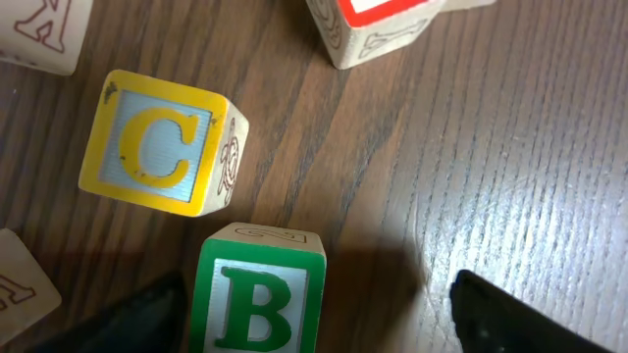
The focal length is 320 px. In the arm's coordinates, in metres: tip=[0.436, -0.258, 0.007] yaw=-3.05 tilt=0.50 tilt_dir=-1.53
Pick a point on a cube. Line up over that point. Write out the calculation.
Cube: at (29, 294)
Where the gripper would land: (313, 289)
Error right in the picture ≈ -0.084 m
Error up in the picture ≈ -0.001 m
Picture right, in the arm's axes = (cos(yaw), sin(yaw)) = (cos(-3.05), sin(-3.05)) = (-0.996, -0.091)
Picture up, in the arm's axes = (-sin(yaw), cos(yaw)) = (0.091, -0.996)
Move = error right · picture right + error up · picture up = -0.084 · (-0.996, -0.091) + (-0.001) · (0.091, -0.996) = (0.084, 0.009) m
Goal = tip + move = (0.436, -0.258) + (0.084, 0.009) = (0.520, -0.249) m
Length of the move = √(0.084² + 0.009²) = 0.084 m
Already lined up (within 0.02 m)? 0.084 ≥ 0.02, so no
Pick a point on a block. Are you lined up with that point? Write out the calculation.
Block: at (162, 160)
Where the gripper would land: (313, 289)
Error right in the picture ≈ -0.037 m
Error up in the picture ≈ 0.037 m
Picture right, in the arm's axes = (cos(yaw), sin(yaw)) = (cos(-3.05), sin(-3.05)) = (-0.996, -0.091)
Picture up, in the arm's axes = (-sin(yaw), cos(yaw)) = (0.091, -0.996)
Move = error right · picture right + error up · picture up = -0.037 · (-0.996, -0.091) + 0.037 · (0.091, -0.996) = (0.040, -0.033) m
Goal = tip + move = (0.436, -0.258) + (0.040, -0.033) = (0.476, -0.291) m
Length of the move = √(0.040² + (-0.033)²) = 0.052 m
Lined up (within 0.02 m)? 0.052 ≥ 0.02, so no
